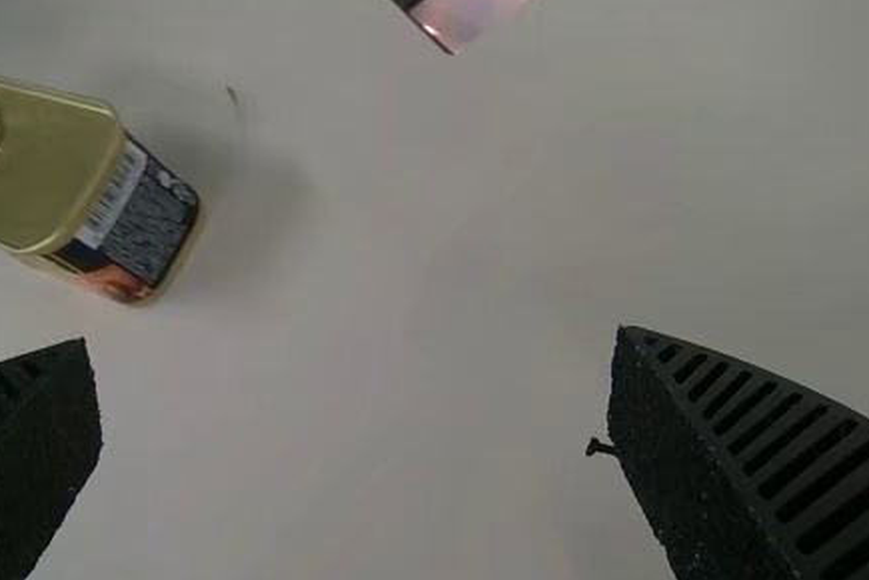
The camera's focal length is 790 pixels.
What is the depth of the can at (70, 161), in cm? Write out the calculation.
Real size ≈ 5.7 cm
Edges: (20, 259), (101, 102)
Size in pixels = sqrt((101 - 20)^2 + (259 - 102)^2) = 177 px
Distance = focal length * real size / size in pixels = 790 * 5.7 / 177 = 25.4 cm
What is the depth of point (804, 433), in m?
0.088
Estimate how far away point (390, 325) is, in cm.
23.7
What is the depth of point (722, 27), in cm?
22.8
